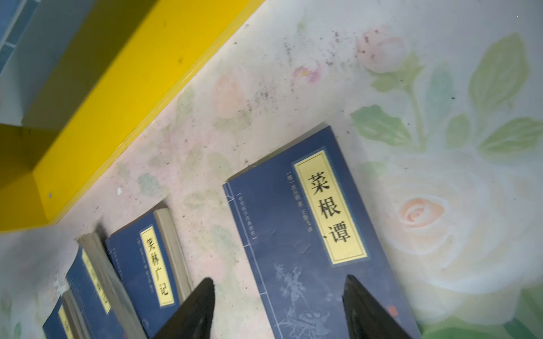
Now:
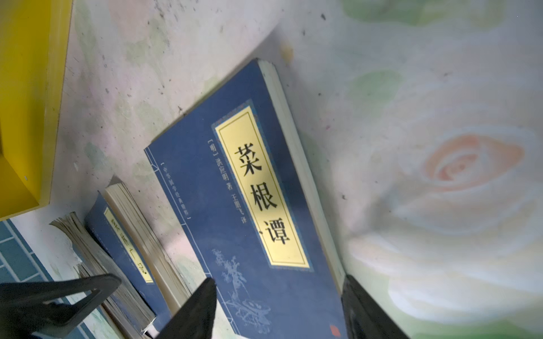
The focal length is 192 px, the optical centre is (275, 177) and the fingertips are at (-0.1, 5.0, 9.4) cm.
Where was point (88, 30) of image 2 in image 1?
[188, 103]
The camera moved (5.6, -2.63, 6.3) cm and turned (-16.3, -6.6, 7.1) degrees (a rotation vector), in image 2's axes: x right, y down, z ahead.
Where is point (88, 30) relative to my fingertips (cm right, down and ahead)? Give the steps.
In image 1: (188, 103)
Lens distortion: small
Corrected for the turn = (188, 103) rotated by (16.3, 6.6, -7.1) degrees = (189, 49)
Shift in x = 189 - 88 = 101 px
Pixels from centre = 189 - 275 = -86 px
Depth = (focal length × move right - pixels from centre × move ahead) / shift = (192 × 5.6 - (-86) × 6.3) / 101 = (1075.2 - (-541.8)) / 101 = 1617 / 101 = 16.0 cm
Right of the camera ≈ -15.6 cm
Down from the camera ≈ -11.5 cm
From the fingertips = (right, down, depth) - fingertips = (-15.6, -11.5, 16.0) - (-0.1, 5.0, 9.4) = (-15.5, -16.5, 6.6) cm
Would closing now pinch that exact spot? no
